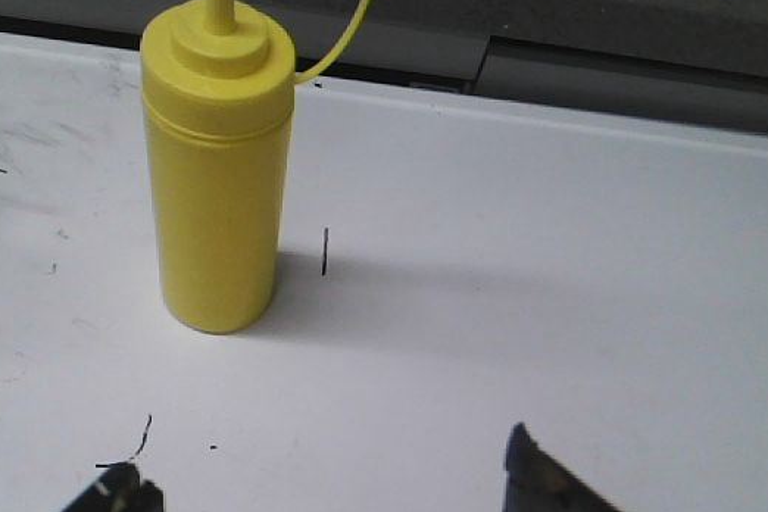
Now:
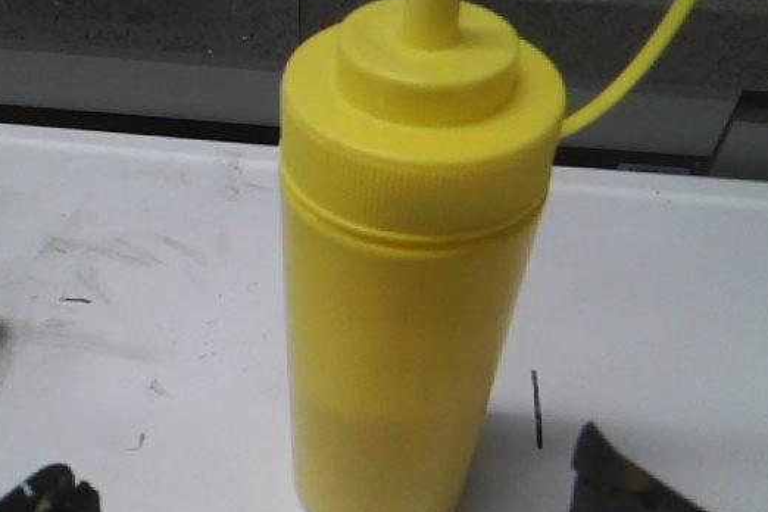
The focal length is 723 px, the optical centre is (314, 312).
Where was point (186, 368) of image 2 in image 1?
[84, 222]
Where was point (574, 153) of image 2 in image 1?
[380, 73]
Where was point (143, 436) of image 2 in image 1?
[55, 265]
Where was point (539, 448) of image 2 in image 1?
[323, 275]
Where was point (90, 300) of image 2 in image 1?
[6, 171]
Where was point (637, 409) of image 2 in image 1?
[389, 253]
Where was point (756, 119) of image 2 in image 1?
[500, 54]
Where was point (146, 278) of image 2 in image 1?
[49, 156]
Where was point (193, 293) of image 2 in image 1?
[87, 168]
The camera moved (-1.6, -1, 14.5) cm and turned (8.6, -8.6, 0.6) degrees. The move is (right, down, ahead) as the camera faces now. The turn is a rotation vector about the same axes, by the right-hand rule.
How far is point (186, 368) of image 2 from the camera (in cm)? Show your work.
Same point in image 1: (84, 222)
Lens distortion: small
With the camera's turn undone = (84, 222) rotated by (-8.6, 8.6, -0.6) degrees = (200, 334)
Parallax in y = 334 - 368 = -34 px
Pixels from centre = 334 - 312 = 22 px
Depth = (focal length * move down - pixels from centre * move ahead) / parallax = (723 * (-1) - 22 * 14.5) / (-34) = (-723 - 319) / (-34) = -1042 / (-34) = 30.6 cm
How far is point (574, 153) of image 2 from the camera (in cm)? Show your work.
Same point in image 1: (380, 73)
Lens distortion: small
With the camera's turn undone = (380, 73) rotated by (-8.6, 8.6, -0.6) degrees = (485, 183)
Parallax in x = 485 - 574 = -89 px
Pixels from centre = 485 - 314 = 171 px
Depth = (focal length * move right - pixels from centre * move ahead) / parallax = (723 * (-1.6) - 171 * 14.5) / (-89) = (-1156.8 - 2479.5) / (-89) = -3636.3 / (-89) = 40.9 cm
